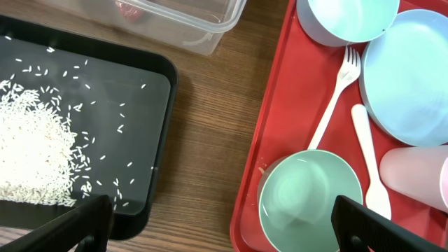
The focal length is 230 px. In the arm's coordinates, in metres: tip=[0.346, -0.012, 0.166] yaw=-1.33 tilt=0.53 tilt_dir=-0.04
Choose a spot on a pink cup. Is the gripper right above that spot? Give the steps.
Pink cup: at (413, 165)
Spot straight below the gripper: (199, 162)
Error right in the image ~ 0.241 m
Error up in the image ~ 0.000 m
Image right, in the arm's axes = (cos(yaw), sin(yaw)) = (cos(-1.33), sin(-1.33)) = (0.238, -0.971)
Image up, in the arm's axes = (-sin(yaw), cos(yaw)) = (0.971, 0.238)
Move = error right * image right + error up * image up = 0.241 * (0.238, -0.971) + 0.000 * (0.971, 0.238) = (0.057, -0.234) m
Target = tip + move = (0.346, -0.012) + (0.057, -0.234) = (0.403, -0.246) m
Length of the move = sqrt(0.057**2 + (-0.234)**2) = 0.241 m
Lined up (within 0.02 m)? 0.241 >= 0.02, so no
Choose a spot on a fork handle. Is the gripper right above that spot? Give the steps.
Fork handle: at (324, 122)
Spot straight below the gripper: (199, 162)
Error right in the image ~ 0.156 m
Error up in the image ~ 0.050 m
Image right, in the arm's axes = (cos(yaw), sin(yaw)) = (cos(-1.33), sin(-1.33)) = (0.238, -0.971)
Image up, in the arm's axes = (-sin(yaw), cos(yaw)) = (0.971, 0.238)
Move = error right * image right + error up * image up = 0.156 * (0.238, -0.971) + 0.050 * (0.971, 0.238) = (0.086, -0.140) m
Target = tip + move = (0.346, -0.012) + (0.086, -0.140) = (0.432, -0.152) m
Length of the move = sqrt(0.086**2 + (-0.140)**2) = 0.164 m
Lined up (within 0.02 m)? 0.164 >= 0.02, so no
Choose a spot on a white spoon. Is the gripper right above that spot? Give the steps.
White spoon: at (376, 196)
Spot straight below the gripper: (199, 162)
Error right in the image ~ 0.234 m
Error up in the image ~ -0.046 m
Image right, in the arm's axes = (cos(yaw), sin(yaw)) = (cos(-1.33), sin(-1.33)) = (0.238, -0.971)
Image up, in the arm's axes = (-sin(yaw), cos(yaw)) = (0.971, 0.238)
Move = error right * image right + error up * image up = 0.234 * (0.238, -0.971) + (-0.046) * (0.971, 0.238) = (0.011, -0.238) m
Target = tip + move = (0.346, -0.012) + (0.011, -0.238) = (0.357, -0.250) m
Length of the move = sqrt(0.011**2 + (-0.238)**2) = 0.238 m
Lined up (within 0.02 m)? 0.238 >= 0.02, so no
